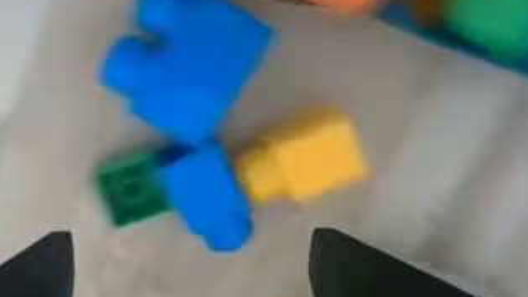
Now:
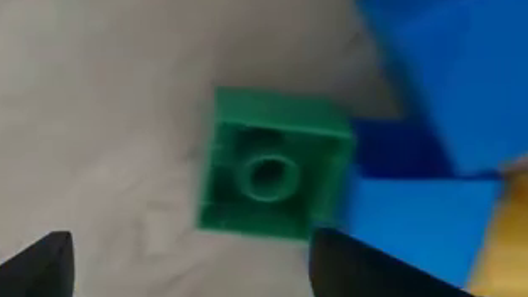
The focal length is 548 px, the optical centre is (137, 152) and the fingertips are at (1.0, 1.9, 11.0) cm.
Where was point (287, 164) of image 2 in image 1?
[138, 181]
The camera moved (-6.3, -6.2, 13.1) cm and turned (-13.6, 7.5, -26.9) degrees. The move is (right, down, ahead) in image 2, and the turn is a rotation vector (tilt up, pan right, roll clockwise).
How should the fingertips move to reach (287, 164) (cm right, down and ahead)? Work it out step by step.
Same point in image 1: (138, 181)
Lens distortion: small
Corrected for the turn = (138, 181) rotated by (13.6, -7.5, 26.9) degrees = (85, 34)
Disparity in x = 85 − 287 = -202 px
Pixels from centre = 85 − 137 = -52 px
Depth = (focal length × move right − pixels from centre × move ahead) ÷ disparity = (548 × (-6.3) − (-52) × 13.1) ÷ (-202) = (-3452.4 − (-681.2)) ÷ (-202) = -2771.2 ÷ (-202) = 13.7 cm
Right of the camera = (x − centre x) × depth ÷ focal length = (287 − 137) × 13.7 ÷ 548 = 3.8 cm
Down from the camera = (y − centre y) × depth ÷ focal length = (164 − 152) × 13.7 ÷ 548 = 0.3 cm
From the fingertips = (right, down, depth) − fingertips = (3.8, 0.3, 13.7) − (1.0, 1.9, 11.0) = (2.8, -1.6, 2.7) cm
If I closed now, would that point be between the fingertips? no
